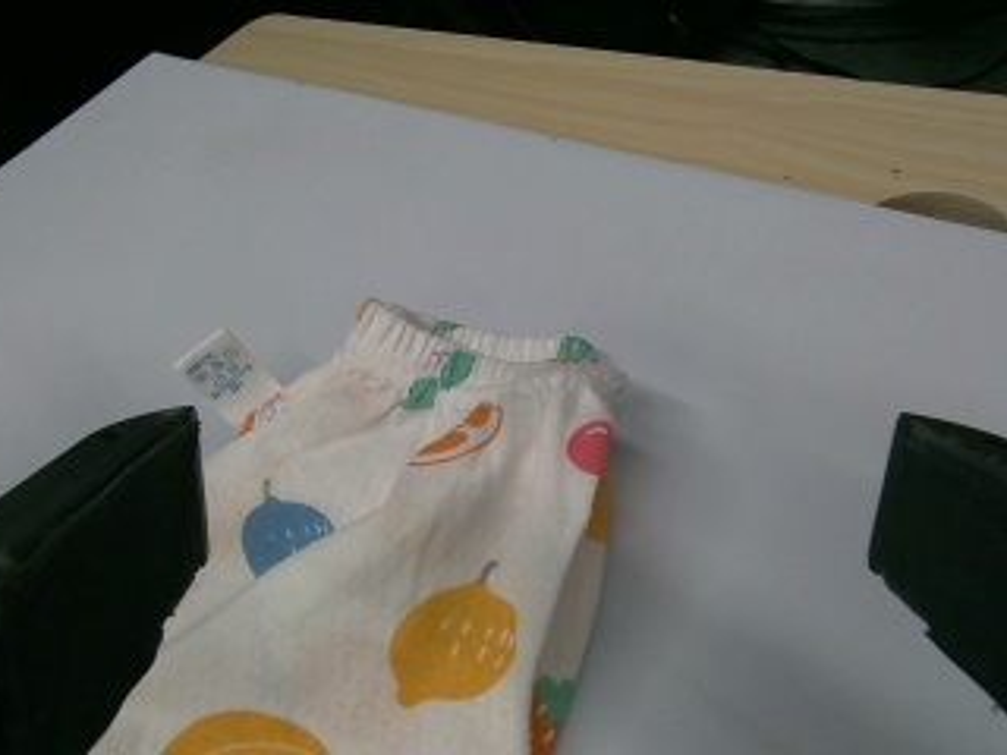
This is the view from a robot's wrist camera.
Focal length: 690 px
Operator: Can I get the width of the small care tag? A rough figure will do.
Robot: 3 centimeters
Operator: How far does the camera sit from the small care tag?
A. 22 centimeters
B. 31 centimeters
Robot: A
Operator: How far into the scene is the cloth, counting from the camera?
A. 17 centimeters
B. 24 centimeters
Robot: A
